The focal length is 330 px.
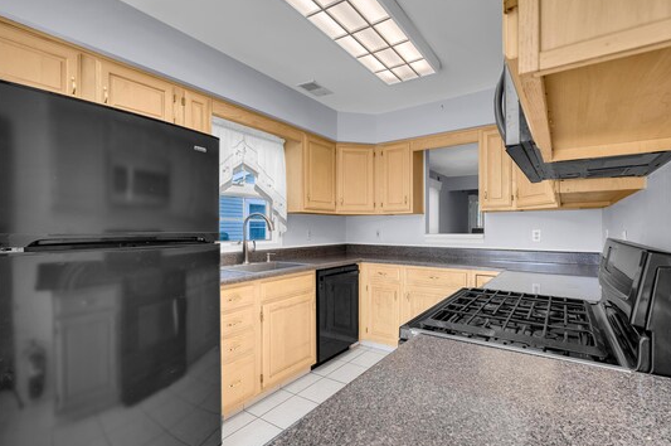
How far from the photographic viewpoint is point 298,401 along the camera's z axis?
7.96 ft

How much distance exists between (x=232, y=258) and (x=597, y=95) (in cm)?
281

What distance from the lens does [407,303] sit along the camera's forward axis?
10.4 ft

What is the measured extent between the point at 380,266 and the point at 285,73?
6.59 ft

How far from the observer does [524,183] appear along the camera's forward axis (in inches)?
107

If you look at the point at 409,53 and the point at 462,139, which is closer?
the point at 409,53

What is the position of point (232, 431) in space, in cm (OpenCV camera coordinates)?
(-64, 130, 206)

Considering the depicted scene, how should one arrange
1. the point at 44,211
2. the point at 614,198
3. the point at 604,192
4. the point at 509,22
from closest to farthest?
1. the point at 509,22
2. the point at 44,211
3. the point at 604,192
4. the point at 614,198

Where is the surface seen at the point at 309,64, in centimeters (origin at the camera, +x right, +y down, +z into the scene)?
(-20, -128, 271)

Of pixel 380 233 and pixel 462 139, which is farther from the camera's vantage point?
pixel 380 233

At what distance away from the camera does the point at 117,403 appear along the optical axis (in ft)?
4.42

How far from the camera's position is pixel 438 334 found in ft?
3.32

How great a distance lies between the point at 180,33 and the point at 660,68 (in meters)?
2.64

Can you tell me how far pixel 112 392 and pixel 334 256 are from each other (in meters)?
2.81

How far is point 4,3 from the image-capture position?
1.63 metres

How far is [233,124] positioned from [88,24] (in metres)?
1.14

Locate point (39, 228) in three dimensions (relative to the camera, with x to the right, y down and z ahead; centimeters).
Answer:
(-99, 2, 117)

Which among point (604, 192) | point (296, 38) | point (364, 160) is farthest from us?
point (364, 160)

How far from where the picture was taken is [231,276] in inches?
90.5

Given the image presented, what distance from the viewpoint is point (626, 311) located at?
2.80 ft

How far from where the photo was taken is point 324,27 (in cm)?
210

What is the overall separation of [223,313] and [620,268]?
2061 mm

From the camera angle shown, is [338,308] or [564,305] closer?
[564,305]
